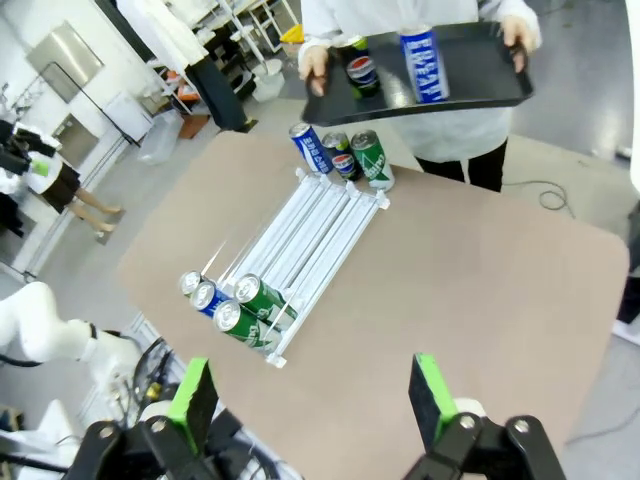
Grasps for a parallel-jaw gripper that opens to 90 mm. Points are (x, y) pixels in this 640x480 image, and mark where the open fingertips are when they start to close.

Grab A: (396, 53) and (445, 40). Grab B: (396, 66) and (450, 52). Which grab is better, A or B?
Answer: A

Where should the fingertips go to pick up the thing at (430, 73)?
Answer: [[397, 53], [443, 44]]

